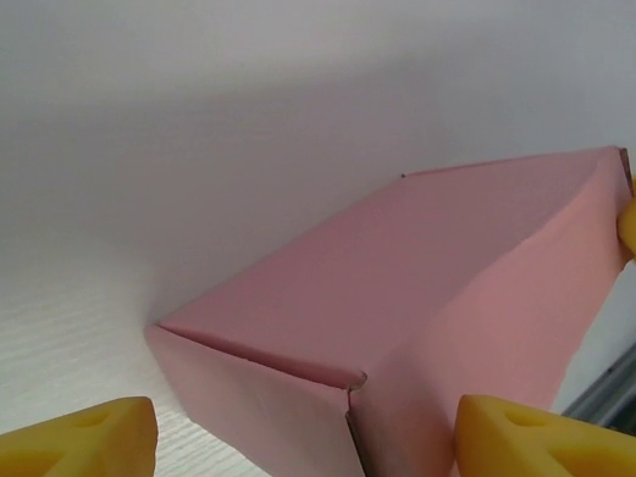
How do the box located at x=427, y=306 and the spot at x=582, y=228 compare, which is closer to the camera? The box located at x=427, y=306
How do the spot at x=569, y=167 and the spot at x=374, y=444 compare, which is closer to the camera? The spot at x=374, y=444
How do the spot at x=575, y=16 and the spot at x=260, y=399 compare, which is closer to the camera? The spot at x=260, y=399
